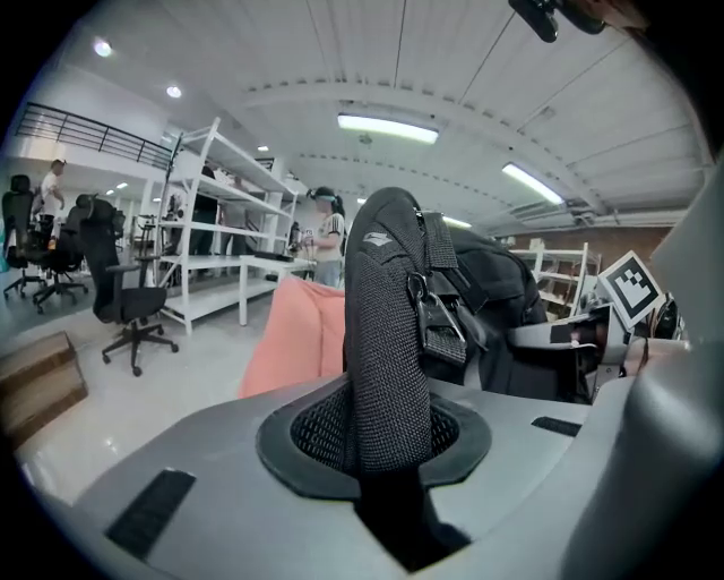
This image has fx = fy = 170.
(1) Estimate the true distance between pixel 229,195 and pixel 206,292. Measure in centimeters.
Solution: That's roughly 127.1 cm.
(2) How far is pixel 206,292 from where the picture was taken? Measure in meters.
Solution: Roughly 1.765 m.
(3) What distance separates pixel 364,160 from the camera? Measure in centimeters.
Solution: Estimated at 302.5 cm.
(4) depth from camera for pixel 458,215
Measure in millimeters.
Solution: It's about 4879 mm away.
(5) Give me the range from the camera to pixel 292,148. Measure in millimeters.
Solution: Pixel 292,148 sits about 2783 mm away.
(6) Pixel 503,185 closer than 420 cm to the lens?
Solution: yes
